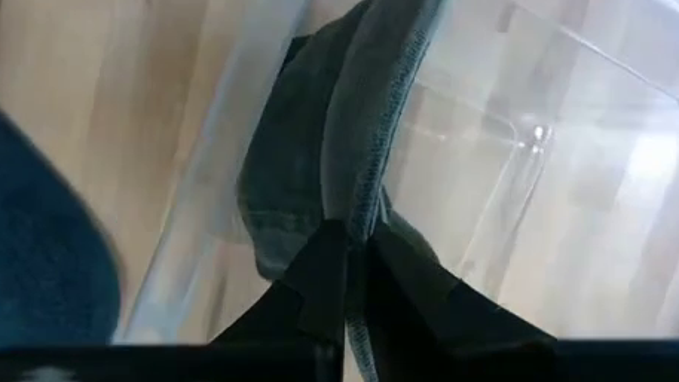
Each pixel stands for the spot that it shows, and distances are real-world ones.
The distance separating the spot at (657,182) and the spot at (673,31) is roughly 11 centimeters.
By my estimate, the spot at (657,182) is 37 centimeters from the camera.
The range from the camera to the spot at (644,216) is 37 centimeters.
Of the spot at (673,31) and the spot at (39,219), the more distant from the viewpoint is the spot at (673,31).
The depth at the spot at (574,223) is 35 centimeters.
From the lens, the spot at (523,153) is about 32 centimeters away.
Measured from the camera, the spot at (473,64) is 29 centimeters away.
